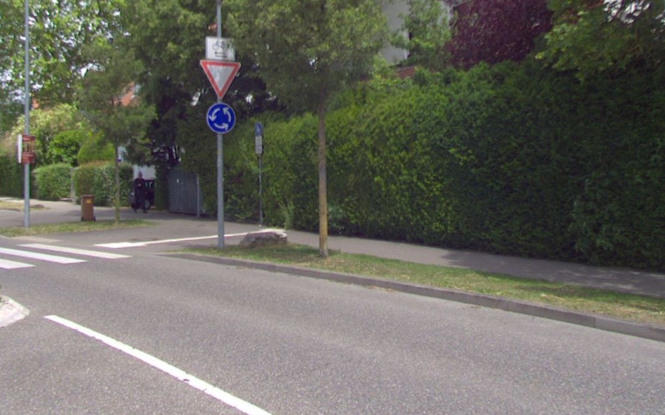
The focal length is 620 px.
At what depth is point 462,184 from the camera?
13243 millimetres

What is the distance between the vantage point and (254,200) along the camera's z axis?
20.1 metres

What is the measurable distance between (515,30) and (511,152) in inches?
162

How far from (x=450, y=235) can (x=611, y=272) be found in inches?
144

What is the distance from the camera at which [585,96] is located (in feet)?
36.6

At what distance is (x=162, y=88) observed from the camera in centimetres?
2363

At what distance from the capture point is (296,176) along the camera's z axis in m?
18.0

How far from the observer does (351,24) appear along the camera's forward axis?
10273 millimetres

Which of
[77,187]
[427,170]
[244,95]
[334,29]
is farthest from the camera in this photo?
[77,187]

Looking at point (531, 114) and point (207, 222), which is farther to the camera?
point (207, 222)

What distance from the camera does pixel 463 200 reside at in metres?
13.3

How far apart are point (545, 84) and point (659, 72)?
1883 mm

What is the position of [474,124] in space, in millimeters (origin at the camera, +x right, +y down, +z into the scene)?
(2870, -1651, 12953)

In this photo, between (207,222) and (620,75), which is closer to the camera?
(620,75)

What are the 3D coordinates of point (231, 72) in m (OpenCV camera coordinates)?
(-2.02, -2.64, 12.25)

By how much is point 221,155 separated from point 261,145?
2.14 metres

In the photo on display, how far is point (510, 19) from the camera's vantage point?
14.9 m

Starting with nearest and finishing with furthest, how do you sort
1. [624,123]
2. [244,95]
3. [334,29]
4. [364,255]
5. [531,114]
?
[334,29] < [624,123] < [531,114] < [364,255] < [244,95]

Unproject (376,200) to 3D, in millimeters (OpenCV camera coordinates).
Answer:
(1031, -181, 15341)

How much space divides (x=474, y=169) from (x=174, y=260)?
620 cm

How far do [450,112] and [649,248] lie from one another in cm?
464

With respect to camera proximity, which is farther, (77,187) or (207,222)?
(77,187)

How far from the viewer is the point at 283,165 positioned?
61.0 ft
